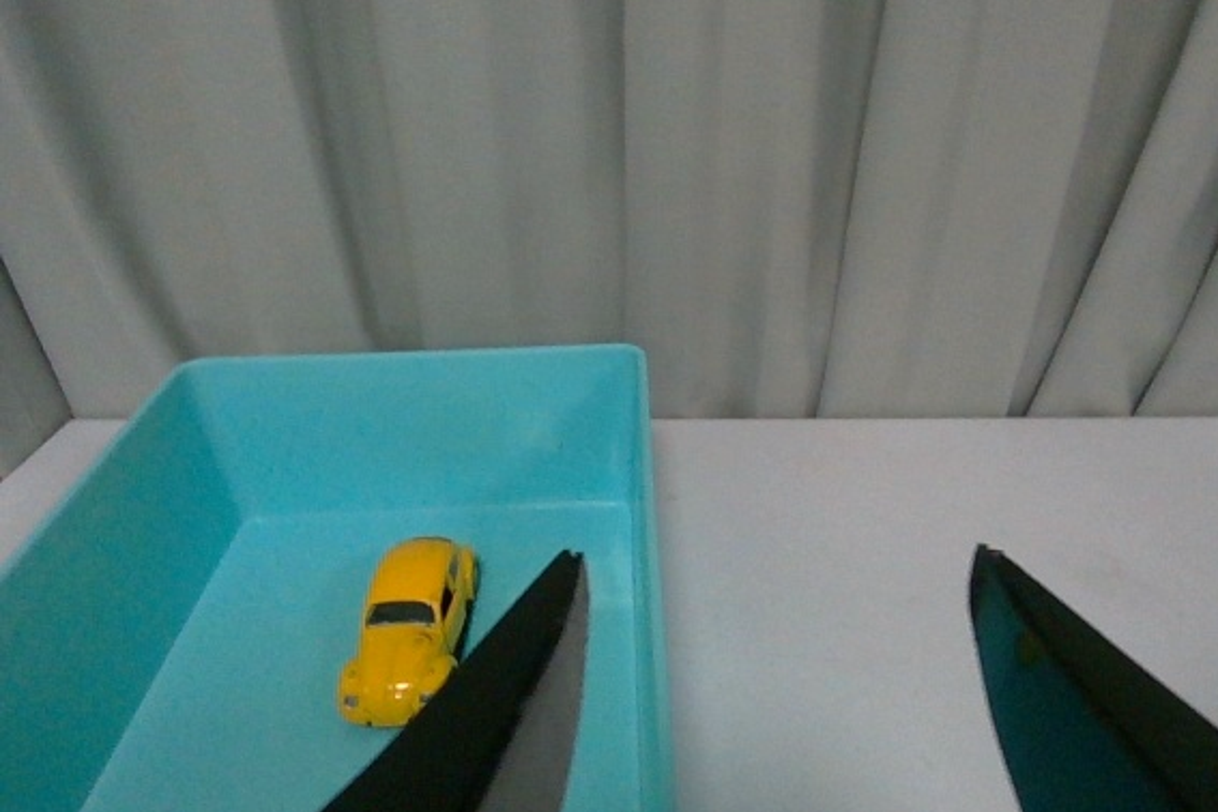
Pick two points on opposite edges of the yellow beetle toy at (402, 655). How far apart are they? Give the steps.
True size: about 9.0 cm
Endpoints: (378, 727), (442, 538)
Size in pixels = sqrt((442 - 378)^2 + (727 - 538)^2) = 200 px
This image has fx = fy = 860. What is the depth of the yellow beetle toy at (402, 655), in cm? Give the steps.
Depth = focal length * true size / size in pixels = 860 * 9.0 / 200 = 38.7 cm
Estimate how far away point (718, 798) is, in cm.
34.9
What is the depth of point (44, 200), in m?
0.464
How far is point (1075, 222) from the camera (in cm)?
51.1
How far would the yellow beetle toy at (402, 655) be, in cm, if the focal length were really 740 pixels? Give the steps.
Depth = focal length * true size / size in pixels = 740 * 9.0 / 200 = 33.3 cm
